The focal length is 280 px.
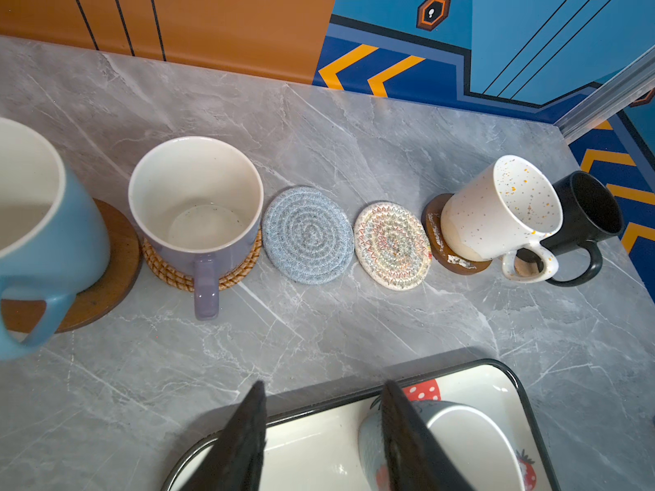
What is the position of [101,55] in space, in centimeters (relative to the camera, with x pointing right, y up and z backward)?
(-25.8, 20.3, -31.0)

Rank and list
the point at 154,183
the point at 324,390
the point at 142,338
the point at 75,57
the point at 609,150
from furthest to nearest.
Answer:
the point at 609,150 → the point at 75,57 → the point at 324,390 → the point at 142,338 → the point at 154,183

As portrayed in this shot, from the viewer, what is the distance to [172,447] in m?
0.211

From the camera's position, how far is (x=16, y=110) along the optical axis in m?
0.261

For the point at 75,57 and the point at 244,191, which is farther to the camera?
the point at 75,57

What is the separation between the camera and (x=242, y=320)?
25.9 cm

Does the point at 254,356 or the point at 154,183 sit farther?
the point at 254,356

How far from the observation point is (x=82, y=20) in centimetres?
30.5

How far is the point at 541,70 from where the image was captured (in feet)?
1.588

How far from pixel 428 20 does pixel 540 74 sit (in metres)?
0.275

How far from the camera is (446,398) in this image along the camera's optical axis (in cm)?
29.1

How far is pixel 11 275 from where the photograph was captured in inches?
5.50

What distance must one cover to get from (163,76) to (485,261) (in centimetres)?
45.7

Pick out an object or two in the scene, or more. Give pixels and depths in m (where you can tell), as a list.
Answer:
- rattan coaster (164, 265)
- lavender mug (195, 204): 0.266 m

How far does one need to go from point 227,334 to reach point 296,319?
6.5 centimetres

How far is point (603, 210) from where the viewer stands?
0.348 m

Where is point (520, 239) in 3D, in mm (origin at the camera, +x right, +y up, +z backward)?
(194, 6, -279)

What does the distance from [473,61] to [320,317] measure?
0.457 meters
